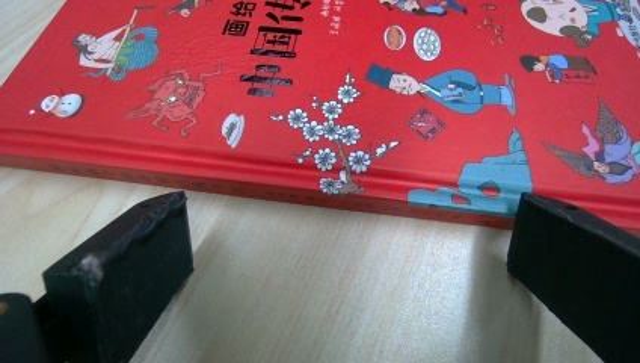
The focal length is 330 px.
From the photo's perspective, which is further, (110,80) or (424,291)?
(110,80)

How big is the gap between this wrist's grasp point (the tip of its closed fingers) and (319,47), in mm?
56

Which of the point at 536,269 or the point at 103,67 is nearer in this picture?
the point at 536,269

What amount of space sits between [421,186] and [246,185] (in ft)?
0.169

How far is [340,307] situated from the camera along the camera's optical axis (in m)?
0.089

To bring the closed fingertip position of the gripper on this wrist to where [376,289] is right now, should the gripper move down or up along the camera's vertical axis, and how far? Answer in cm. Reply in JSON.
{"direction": "down", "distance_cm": 2.4}

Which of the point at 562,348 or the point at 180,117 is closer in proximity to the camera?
the point at 562,348

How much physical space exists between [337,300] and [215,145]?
0.191 ft

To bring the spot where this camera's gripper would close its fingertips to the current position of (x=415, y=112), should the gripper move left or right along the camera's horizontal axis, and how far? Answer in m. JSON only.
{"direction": "right", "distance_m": 0.021}

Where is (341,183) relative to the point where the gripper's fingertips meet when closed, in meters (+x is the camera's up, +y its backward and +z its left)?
(0.006, 0.017, 0.004)

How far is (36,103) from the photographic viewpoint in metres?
0.109

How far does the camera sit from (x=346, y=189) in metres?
0.095

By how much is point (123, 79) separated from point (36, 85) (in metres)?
0.029

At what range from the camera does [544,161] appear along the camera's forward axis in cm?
9.7

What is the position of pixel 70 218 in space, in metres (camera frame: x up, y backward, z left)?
(-0.012, -0.101, 0.078)

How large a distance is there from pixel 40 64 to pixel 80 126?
0.036m

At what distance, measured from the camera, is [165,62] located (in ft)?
0.382

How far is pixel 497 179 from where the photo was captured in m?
0.094

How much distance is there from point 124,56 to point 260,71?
0.168 ft

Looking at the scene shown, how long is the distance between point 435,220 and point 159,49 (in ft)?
0.373

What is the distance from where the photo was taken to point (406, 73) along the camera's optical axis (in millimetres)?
113

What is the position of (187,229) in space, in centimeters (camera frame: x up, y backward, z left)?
(-1.2, -8.0, 3.2)

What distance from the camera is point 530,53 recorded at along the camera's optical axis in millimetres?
117

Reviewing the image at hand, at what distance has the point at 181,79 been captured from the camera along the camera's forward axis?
0.113 metres

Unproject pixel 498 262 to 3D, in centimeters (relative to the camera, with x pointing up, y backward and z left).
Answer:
(-2.4, -9.4, -5.2)
